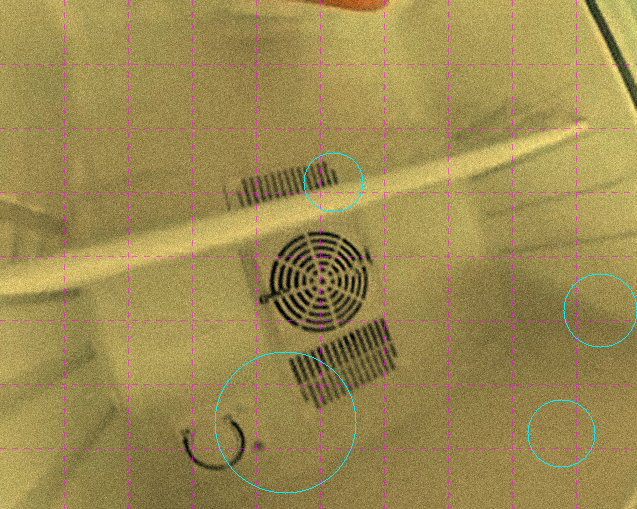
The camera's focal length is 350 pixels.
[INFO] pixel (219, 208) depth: 11.5 inches
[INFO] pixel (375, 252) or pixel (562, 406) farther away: pixel (375, 252)
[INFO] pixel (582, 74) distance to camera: 6.4 inches
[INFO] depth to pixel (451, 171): 6.1 inches
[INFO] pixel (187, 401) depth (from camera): 10.9 inches
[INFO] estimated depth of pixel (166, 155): 11.1 inches
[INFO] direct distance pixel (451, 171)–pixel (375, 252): 6.3 inches
